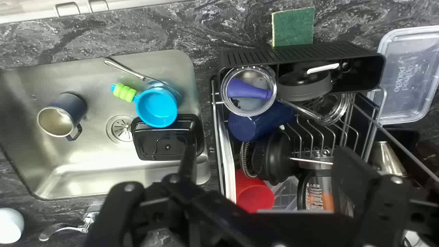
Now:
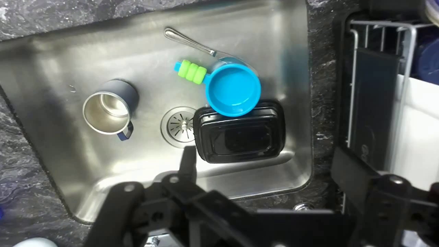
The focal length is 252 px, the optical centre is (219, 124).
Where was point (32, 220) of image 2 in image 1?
[1, 194]
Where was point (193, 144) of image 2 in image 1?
[132, 144]
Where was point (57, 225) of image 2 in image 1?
[20, 199]
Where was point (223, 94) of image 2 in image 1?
[150, 109]
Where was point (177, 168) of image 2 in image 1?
[120, 161]
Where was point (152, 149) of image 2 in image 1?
[100, 145]
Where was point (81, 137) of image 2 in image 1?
[41, 133]
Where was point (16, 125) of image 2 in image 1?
out of view
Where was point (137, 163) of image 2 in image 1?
[89, 155]
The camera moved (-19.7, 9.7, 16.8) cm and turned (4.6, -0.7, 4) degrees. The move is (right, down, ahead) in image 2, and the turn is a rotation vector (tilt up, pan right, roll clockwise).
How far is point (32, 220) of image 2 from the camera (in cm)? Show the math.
In image 1: (1, 194)
Lens distortion: small
Without the rotation = (1, 194) rotated by (-4.6, 0.7, -4) degrees = (6, 231)
Parallax in x = 6 - 32 = -26 px
Pixels from centre = 6 - 219 = -213 px
Depth = (focal length * move right - pixels from centre * move ahead) / parallax = (252 * (-19.7) - (-213) * 16.8) / (-26) = (-4964.4 - (-3578.4)) / (-26) = -1386 / (-26) = 53.3 cm
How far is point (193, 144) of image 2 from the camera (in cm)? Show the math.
In image 1: (132, 144)
Lens distortion: small
Without the rotation = (132, 144) rotated by (-4.6, 0.7, -4) degrees = (137, 170)
Parallax in x = 137 - 193 = -56 px
Pixels from centre = 137 - 219 = -82 px
Depth = (focal length * move right - pixels from centre * move ahead) / parallax = (252 * (-19.7) - (-82) * 16.8) / (-56) = (-4964.4 - (-1377.6)) / (-56) = -3586.8 / (-56) = 64.0 cm
